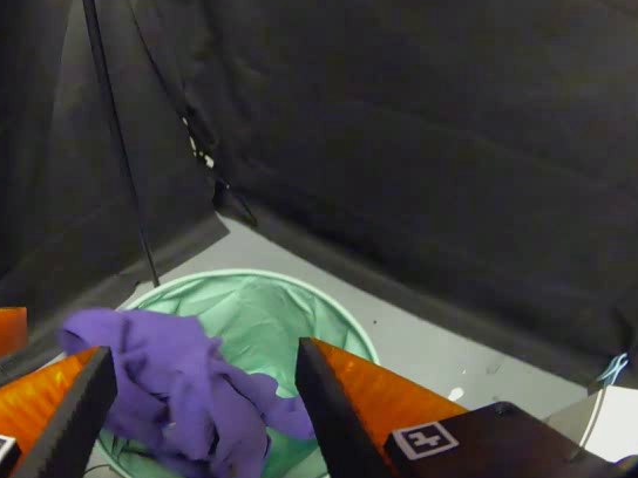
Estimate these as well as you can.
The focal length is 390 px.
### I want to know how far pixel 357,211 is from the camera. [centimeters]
106.8

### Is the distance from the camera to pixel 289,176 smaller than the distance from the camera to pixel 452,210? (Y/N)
N

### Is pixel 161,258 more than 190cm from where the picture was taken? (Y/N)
N

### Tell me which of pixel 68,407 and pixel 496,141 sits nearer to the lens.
pixel 68,407

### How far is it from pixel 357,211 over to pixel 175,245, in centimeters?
70.6

